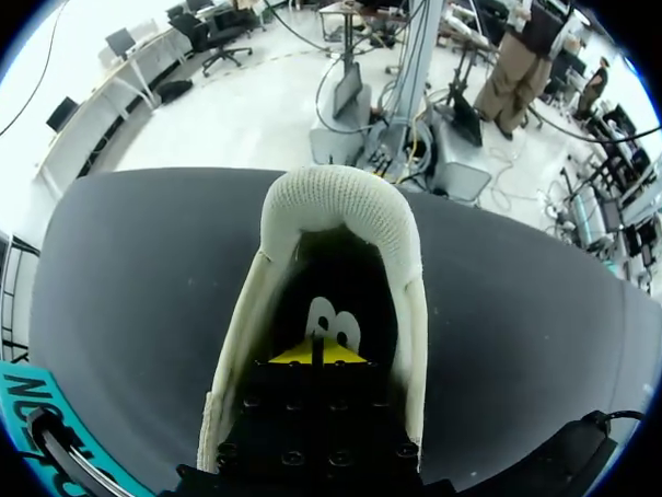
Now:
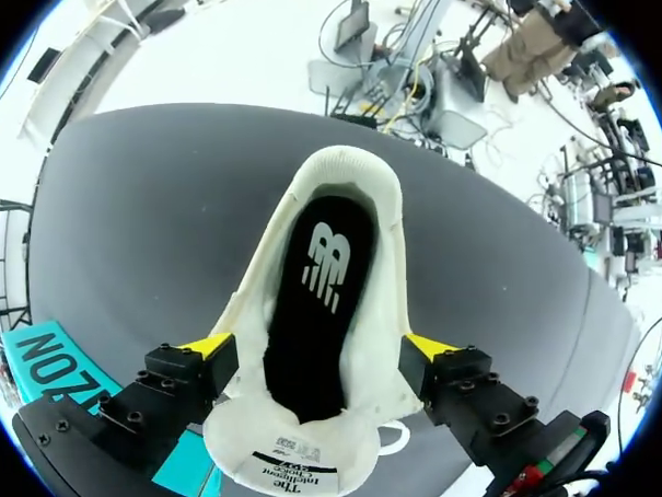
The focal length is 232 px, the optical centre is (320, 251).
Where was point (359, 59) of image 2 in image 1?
[357, 124]
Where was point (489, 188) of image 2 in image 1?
[510, 227]
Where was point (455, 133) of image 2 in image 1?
[461, 185]
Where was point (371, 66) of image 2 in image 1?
[370, 129]
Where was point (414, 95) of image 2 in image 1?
[415, 154]
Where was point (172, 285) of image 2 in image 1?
[160, 360]
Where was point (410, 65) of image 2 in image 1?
[407, 122]
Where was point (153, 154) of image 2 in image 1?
[147, 219]
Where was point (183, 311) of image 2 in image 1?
[171, 389]
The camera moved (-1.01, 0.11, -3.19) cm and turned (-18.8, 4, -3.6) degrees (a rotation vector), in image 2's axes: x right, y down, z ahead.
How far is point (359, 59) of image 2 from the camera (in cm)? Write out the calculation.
Match in image 1: (357, 124)
Lens distortion: too large to triangulate
Estimated depth ≈ 64.0 cm
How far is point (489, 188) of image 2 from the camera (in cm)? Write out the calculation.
Match in image 1: (510, 227)
Lens distortion: too large to triangulate
Estimated depth ≈ 20.4 cm
